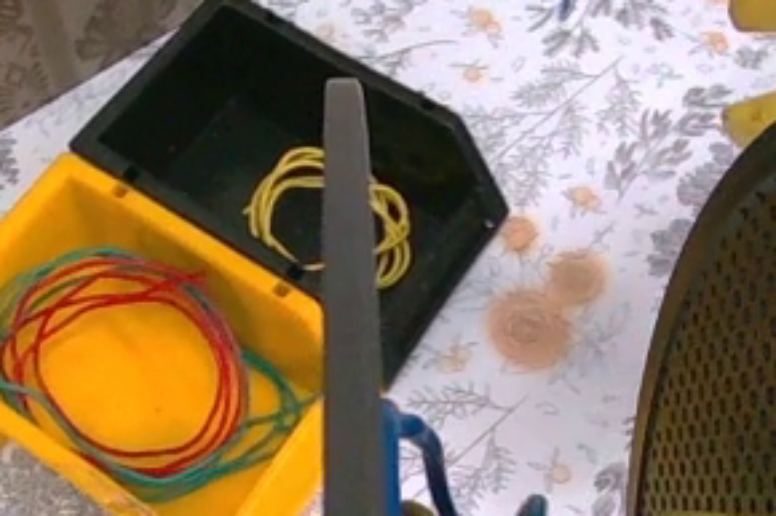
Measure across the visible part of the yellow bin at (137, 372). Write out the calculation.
True size ≈ 12.1 cm
Edge pixels: (64, 474), (220, 241)
Size in pixels = √((220 - 64)² + (474 - 241)²) = 280 px
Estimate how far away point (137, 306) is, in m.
0.53
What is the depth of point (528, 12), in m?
0.63
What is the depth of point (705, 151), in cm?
59.5
